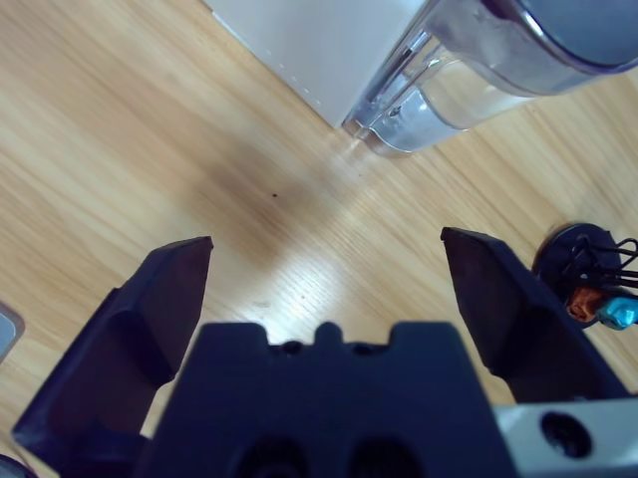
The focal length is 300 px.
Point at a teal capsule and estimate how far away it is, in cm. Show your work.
Position in the image: (619, 314)
Opposite edges: (617, 298), (617, 329)
Apparent size = 329 - 298 = 31 px
True size ~ 2.5 cm
Depth = focal length * true size / apparent size = 300 * 2.5 / 31 = 24.2 cm
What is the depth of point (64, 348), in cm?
22.5
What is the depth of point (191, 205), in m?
0.233
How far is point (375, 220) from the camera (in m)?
0.262
